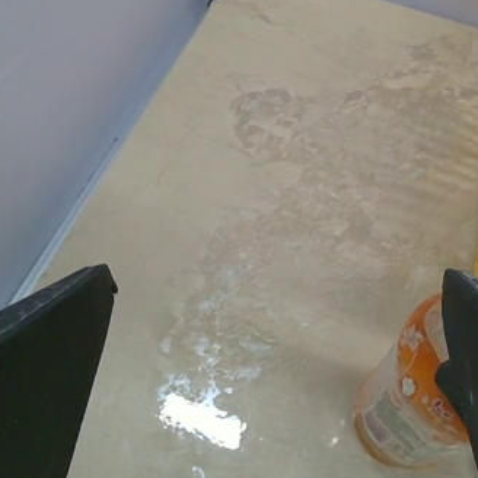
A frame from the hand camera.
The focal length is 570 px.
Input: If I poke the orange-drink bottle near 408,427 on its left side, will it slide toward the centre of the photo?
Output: no
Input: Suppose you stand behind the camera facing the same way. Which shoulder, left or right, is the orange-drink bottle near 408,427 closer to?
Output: right
